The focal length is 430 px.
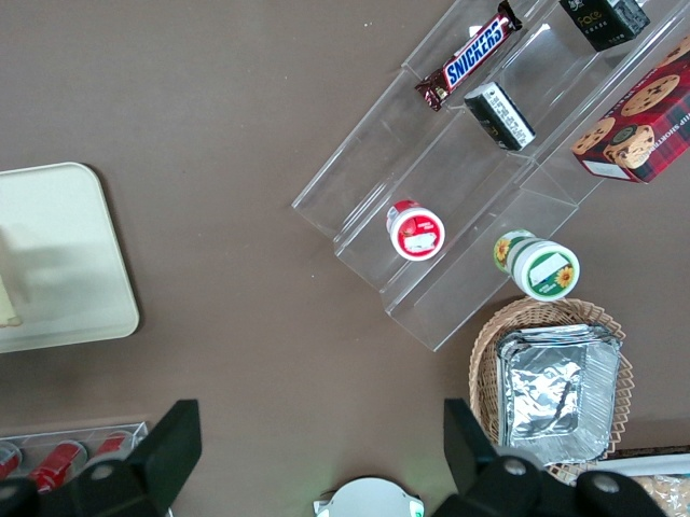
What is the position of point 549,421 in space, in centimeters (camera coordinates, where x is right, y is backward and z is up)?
(27.7, -60.4, -23.4)

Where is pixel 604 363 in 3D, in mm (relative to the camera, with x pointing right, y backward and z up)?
(342, -583, -147)

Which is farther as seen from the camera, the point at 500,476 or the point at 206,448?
the point at 206,448

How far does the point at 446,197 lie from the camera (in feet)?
1.928

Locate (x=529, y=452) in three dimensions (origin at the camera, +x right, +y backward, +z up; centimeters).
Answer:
(25.5, -61.5, -28.3)

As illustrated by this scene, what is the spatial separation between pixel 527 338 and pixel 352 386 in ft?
0.878

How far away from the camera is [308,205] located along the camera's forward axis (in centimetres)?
58.1

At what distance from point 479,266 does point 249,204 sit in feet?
1.031

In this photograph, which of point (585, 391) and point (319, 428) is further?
point (319, 428)

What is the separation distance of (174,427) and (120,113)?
0.535m

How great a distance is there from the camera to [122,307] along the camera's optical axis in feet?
2.011

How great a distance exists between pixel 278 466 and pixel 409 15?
689 millimetres

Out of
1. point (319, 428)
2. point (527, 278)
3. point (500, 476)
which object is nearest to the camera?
point (500, 476)

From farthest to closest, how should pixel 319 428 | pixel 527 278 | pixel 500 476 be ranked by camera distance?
pixel 319 428 → pixel 527 278 → pixel 500 476

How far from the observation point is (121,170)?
0.561m

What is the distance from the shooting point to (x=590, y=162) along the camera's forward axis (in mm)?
451

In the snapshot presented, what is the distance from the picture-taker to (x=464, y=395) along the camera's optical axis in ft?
2.277

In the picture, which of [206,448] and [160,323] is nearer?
[160,323]

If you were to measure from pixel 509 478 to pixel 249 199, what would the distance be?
52.8 cm

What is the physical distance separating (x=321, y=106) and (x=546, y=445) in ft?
1.855

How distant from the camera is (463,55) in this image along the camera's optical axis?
45.4 cm

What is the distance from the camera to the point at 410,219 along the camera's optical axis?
15.37 inches

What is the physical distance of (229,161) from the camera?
56.3 centimetres
